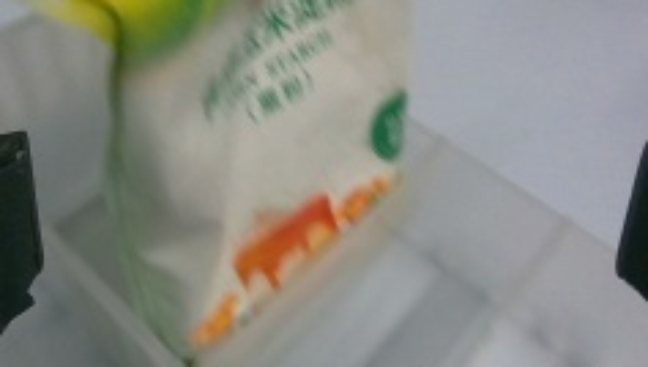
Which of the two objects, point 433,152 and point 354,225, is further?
point 433,152

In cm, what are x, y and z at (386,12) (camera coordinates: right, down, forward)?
(2.0, -5.4, 18.6)

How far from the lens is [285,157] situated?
0.18 m

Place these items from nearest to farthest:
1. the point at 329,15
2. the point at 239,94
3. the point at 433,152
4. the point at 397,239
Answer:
the point at 239,94 < the point at 329,15 < the point at 433,152 < the point at 397,239

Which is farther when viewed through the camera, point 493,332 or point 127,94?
point 493,332

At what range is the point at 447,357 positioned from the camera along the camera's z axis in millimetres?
240

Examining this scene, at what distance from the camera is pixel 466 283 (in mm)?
261

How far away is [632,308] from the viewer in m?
0.27

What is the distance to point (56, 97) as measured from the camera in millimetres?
212

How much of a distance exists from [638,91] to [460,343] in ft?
0.70

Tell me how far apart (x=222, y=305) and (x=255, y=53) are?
0.08m

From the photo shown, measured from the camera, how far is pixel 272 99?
0.542 ft

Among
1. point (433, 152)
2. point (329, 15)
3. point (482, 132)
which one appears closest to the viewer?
point (329, 15)

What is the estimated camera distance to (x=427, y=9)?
386mm

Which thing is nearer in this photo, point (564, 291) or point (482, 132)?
point (564, 291)

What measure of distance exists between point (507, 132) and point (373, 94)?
0.15 meters

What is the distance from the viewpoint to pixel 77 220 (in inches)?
9.79

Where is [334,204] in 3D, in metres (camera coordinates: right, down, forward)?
(0.003, 0.007, 0.204)

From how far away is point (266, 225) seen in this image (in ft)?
0.60

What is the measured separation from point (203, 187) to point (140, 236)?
2.1 centimetres

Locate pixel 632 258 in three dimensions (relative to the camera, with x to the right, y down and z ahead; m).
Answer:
(0.043, 0.010, 0.089)

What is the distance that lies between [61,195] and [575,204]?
0.786 feet

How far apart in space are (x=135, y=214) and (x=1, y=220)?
7.8cm
